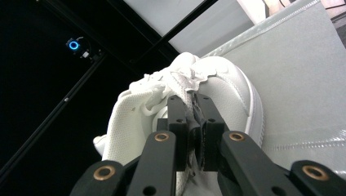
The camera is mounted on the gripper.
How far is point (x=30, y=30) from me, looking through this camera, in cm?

108.9cm

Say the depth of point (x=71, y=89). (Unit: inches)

45.4in

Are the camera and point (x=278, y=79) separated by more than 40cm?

No

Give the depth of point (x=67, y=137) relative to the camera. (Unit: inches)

43.0in

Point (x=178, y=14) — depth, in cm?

142.7cm

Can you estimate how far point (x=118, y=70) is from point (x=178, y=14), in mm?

659mm

